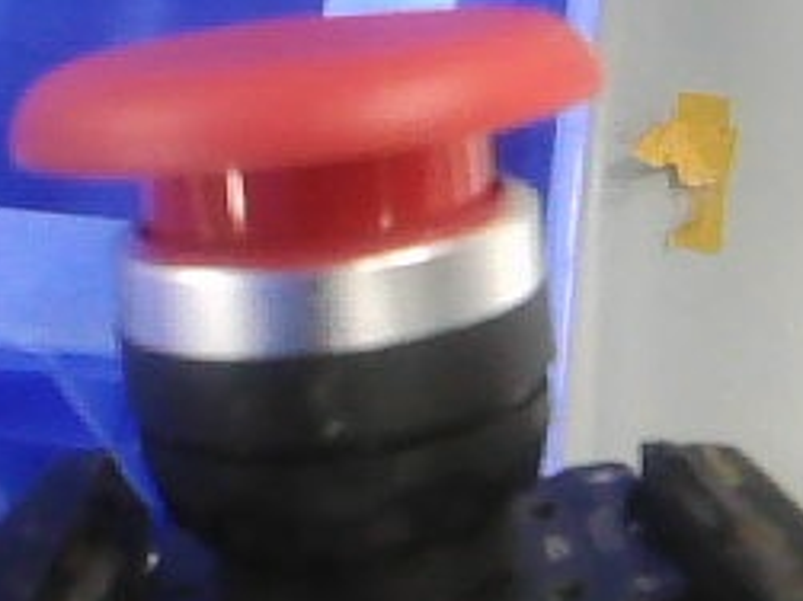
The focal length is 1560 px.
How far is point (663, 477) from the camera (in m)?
0.11
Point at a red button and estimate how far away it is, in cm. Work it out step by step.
Location: (295, 135)
Opposite edges: (31, 166), (556, 110)
Size in the image = √((556 - 31)² + (166 - 110)²) = 528 px
True size ≈ 3.3 cm
Distance from the camera = focal length · true size / size in the image = 1560 · 3.3 / 528 = 9.8 cm
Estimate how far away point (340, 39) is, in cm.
9.9
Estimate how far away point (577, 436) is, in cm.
111.9
